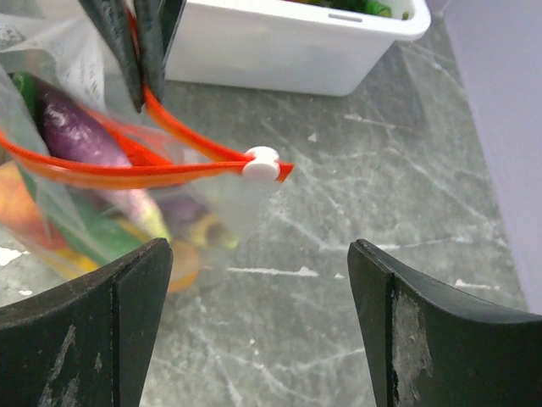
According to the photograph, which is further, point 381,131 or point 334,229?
point 381,131

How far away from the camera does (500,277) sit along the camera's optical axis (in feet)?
1.495

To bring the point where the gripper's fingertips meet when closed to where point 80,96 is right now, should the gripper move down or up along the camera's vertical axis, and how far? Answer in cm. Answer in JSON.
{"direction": "up", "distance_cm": 8.4}

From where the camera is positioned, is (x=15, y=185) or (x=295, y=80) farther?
(x=295, y=80)

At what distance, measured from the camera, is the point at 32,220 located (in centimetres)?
24.5

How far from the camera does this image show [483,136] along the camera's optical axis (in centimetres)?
55.4

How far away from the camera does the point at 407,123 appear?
1.743ft

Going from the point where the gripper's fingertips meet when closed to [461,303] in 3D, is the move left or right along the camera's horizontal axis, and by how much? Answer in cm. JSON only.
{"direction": "right", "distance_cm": 4.6}

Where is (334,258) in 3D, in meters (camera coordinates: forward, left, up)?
(0.411, -0.070, -0.061)

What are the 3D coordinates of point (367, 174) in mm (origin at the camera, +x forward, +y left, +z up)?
(473, -125, 38)

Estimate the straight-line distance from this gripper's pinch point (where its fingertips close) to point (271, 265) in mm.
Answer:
245

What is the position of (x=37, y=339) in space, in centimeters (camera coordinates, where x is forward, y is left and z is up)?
(6.7, 4.3, -2.5)

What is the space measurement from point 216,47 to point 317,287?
0.918ft

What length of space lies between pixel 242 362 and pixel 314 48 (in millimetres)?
335

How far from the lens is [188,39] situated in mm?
382

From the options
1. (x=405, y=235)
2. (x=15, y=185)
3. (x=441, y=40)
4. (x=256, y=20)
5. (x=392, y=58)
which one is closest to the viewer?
(x=15, y=185)

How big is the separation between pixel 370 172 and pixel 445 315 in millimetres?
424

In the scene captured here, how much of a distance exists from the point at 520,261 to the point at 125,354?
1.690ft

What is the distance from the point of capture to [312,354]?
0.361m

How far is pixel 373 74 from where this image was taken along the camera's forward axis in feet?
1.831

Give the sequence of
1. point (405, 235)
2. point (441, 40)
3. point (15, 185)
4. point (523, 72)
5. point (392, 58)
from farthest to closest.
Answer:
point (441, 40) > point (392, 58) > point (523, 72) > point (405, 235) > point (15, 185)

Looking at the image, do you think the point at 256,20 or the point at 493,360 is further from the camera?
the point at 256,20

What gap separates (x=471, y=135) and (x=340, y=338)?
1.252 feet

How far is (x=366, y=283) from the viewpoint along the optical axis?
120mm

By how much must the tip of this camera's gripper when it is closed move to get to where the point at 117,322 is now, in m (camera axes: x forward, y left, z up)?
(-0.050, 0.036, -0.014)

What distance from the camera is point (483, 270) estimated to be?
454 millimetres

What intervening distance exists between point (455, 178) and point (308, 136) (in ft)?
0.710
